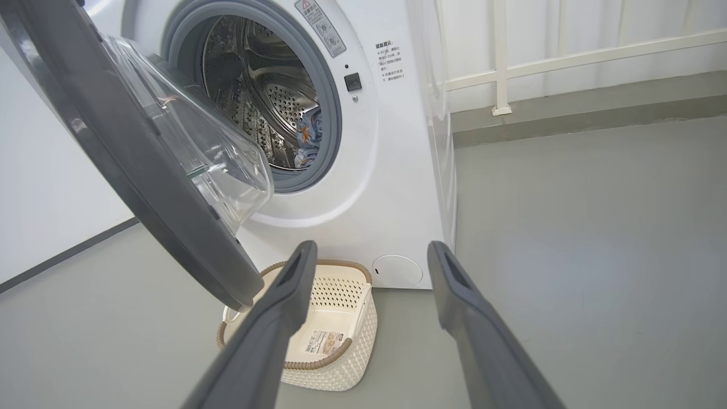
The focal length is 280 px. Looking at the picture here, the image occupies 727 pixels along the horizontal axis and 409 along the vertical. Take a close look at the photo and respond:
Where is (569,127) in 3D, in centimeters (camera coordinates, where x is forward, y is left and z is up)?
(97.9, -74.1, 27.9)

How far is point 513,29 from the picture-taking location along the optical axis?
3.061ft

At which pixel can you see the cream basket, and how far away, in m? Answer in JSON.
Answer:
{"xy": [341, 363], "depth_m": 0.400}

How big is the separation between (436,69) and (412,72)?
17.1 cm

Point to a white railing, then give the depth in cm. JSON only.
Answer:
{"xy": [500, 62], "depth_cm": 94.3}

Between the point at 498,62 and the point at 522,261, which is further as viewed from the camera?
the point at 498,62

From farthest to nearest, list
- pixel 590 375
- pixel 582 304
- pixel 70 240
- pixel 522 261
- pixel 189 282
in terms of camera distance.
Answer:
pixel 70 240 → pixel 189 282 → pixel 522 261 → pixel 582 304 → pixel 590 375

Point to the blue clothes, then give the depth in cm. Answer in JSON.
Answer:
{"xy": [306, 134], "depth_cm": 60.2}

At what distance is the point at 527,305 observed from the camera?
503 mm

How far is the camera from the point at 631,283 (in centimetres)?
47.9

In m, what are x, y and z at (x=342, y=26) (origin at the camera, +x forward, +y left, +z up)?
(0.345, 0.026, 0.225)

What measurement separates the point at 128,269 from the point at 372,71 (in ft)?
4.178

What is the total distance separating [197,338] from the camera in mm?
684

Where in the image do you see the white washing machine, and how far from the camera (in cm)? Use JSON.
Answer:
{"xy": [397, 187], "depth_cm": 44.5}

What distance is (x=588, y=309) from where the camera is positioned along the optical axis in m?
0.466

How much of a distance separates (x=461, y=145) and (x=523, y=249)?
0.596m

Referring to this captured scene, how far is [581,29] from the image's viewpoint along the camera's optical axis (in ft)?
2.901

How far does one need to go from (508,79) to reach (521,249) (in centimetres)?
77.5

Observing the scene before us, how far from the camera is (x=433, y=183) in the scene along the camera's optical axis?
0.423 meters

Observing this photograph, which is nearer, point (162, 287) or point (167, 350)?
point (167, 350)

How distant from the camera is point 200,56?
47.6 cm
